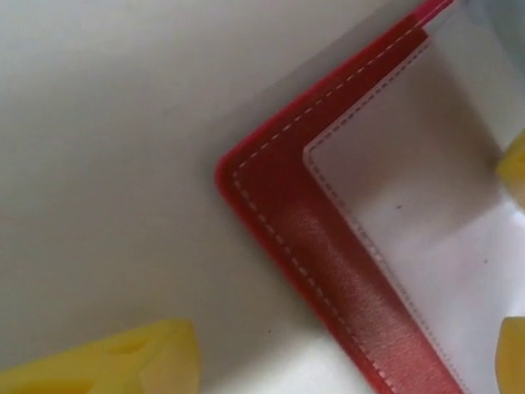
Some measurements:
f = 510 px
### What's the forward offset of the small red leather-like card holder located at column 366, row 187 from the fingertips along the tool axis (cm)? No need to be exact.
4

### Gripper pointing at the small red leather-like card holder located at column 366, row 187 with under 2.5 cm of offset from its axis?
Yep.

